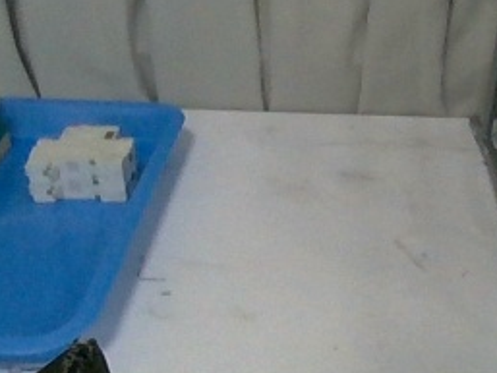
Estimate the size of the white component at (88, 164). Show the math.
True size: about 8.4 cm
Edge pixels: (28, 164), (134, 164)
Size in the image = 134 - 28 = 106 px
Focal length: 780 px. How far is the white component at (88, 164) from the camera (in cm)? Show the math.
Distance = focal length * true size / size in the image = 780 * 8.4 / 106 = 61.8 cm
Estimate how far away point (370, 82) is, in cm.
73.9
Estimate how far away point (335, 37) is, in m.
0.708
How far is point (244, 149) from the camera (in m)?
0.706
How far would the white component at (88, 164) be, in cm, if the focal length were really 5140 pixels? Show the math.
Distance = focal length * true size / size in the image = 5140 * 8.4 / 106 = 407.3 cm
